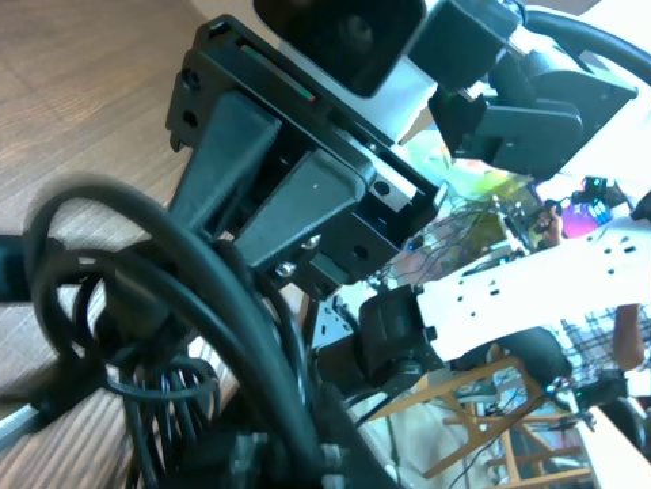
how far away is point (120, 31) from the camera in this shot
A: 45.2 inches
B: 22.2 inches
B

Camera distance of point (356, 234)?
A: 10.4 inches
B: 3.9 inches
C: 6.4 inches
C

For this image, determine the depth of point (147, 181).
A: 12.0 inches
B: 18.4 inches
B

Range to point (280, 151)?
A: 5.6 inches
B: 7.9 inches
A

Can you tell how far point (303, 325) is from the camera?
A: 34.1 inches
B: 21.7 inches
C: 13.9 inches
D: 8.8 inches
B

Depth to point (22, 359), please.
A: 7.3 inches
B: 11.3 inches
B

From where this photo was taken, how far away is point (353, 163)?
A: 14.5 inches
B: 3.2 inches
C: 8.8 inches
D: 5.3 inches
D

